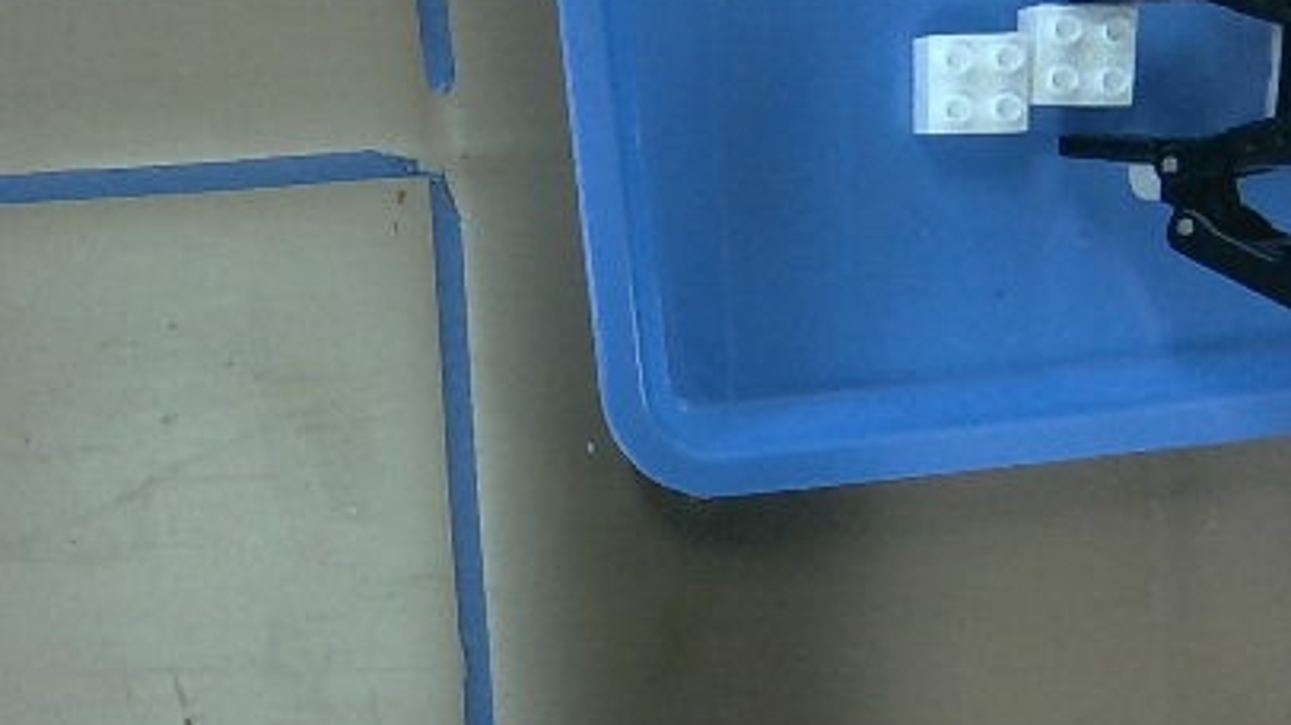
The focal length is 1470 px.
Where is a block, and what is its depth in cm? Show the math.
Location: (968, 71)
Opposite edges: (914, 82), (1028, 82)
Span in pixels = 1028 − 914 = 114 px
Physical span ≈ 3.6 cm
Depth = focal length × physical span / span in pixels = 1470 × 3.6 / 114 = 46.4 cm
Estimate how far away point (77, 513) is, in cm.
51.5
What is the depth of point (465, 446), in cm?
51.1
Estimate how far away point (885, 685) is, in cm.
51.6
